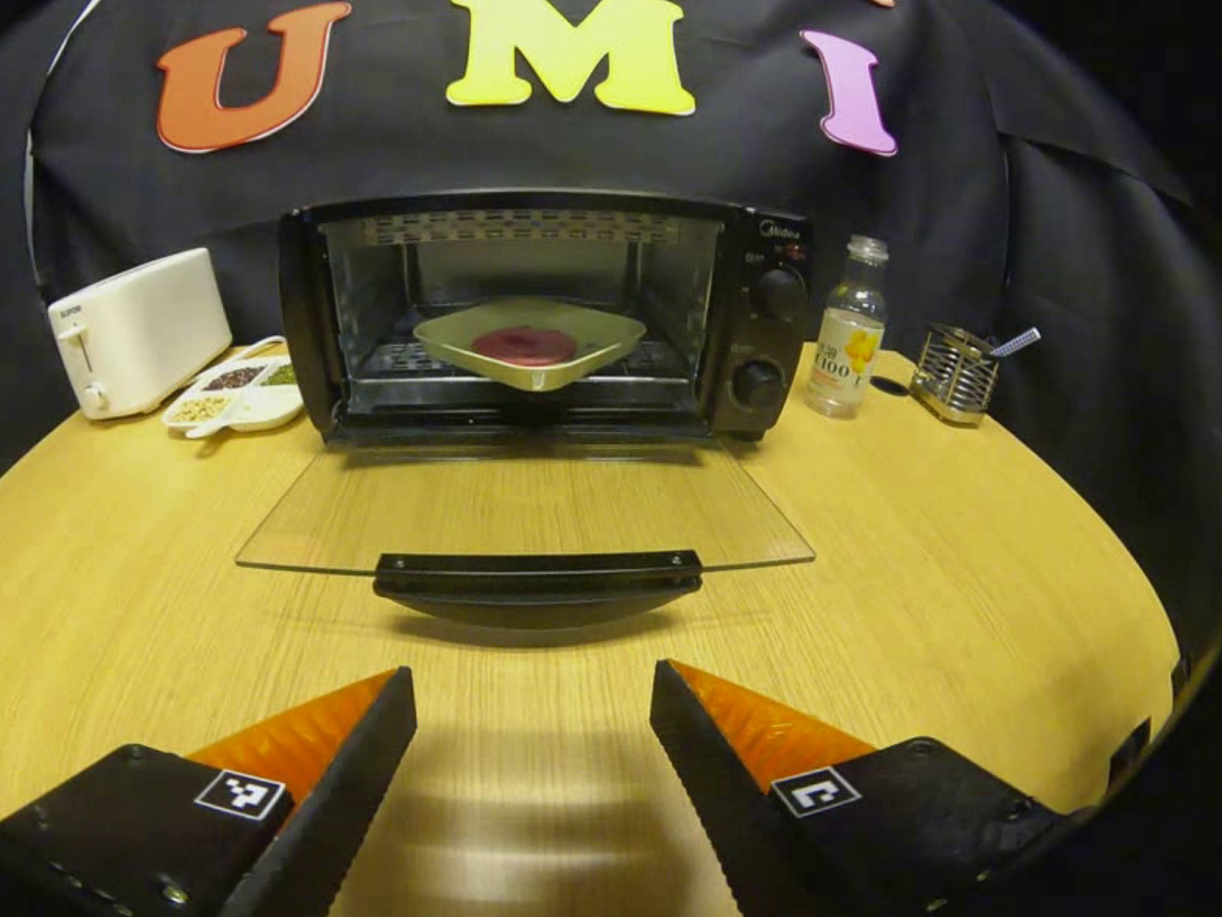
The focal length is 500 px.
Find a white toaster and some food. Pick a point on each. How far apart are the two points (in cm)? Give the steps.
White toaster: pixel (144, 328), depth ≈ 33.2 cm
Food: pixel (518, 343), depth ≈ 33.9 cm
Offset across the image ≈ 34.9 cm
Depth offset = 33.9 − 33.2 = 0.7 cm
Straight-line distance = √(offset across the image² + depth offset²) = √(34.9² + 0.7²) = 34.9 cm
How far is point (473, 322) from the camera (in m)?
0.363
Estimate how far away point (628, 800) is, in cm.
14.0
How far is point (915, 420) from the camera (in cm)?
38.8
